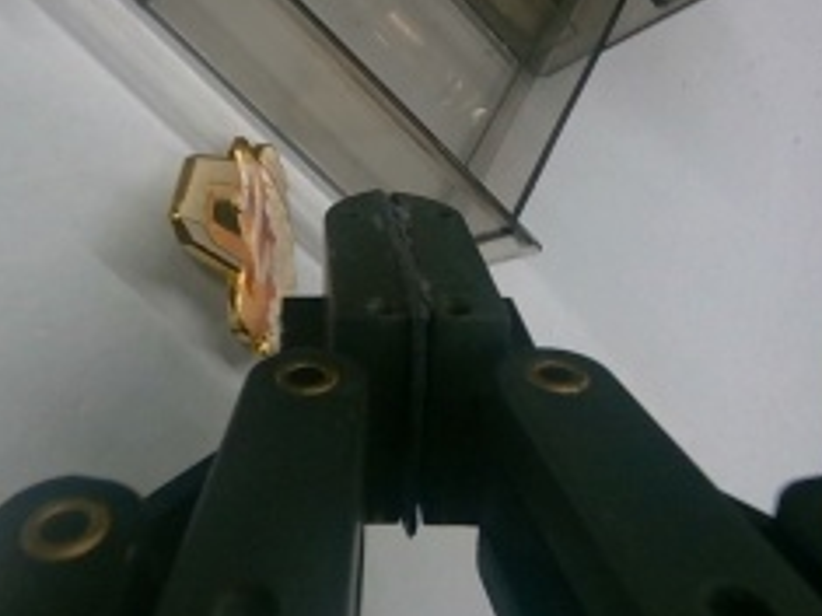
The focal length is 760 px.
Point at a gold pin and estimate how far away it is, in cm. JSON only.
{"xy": [232, 215], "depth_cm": 12.8}
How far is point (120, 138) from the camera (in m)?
0.131
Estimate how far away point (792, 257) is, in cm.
24.9
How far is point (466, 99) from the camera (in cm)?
17.8
